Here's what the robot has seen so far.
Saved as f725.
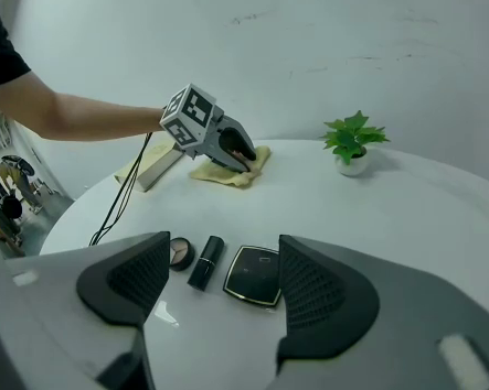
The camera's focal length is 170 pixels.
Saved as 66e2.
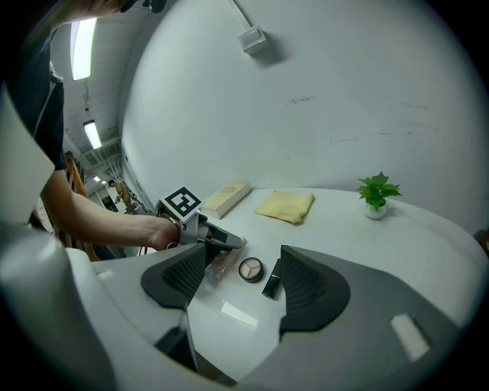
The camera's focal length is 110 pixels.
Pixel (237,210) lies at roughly 44.8 cm from the camera.
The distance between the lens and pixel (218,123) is 48.4 cm.
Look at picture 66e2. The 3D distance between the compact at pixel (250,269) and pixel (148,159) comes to 169.8 cm.
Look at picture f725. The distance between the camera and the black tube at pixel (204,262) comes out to 21.6 cm.
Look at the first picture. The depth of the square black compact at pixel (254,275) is 19.6 cm.
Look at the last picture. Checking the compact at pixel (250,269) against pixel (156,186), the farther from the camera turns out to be pixel (156,186).
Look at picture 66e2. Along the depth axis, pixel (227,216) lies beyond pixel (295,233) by 16.3 cm.
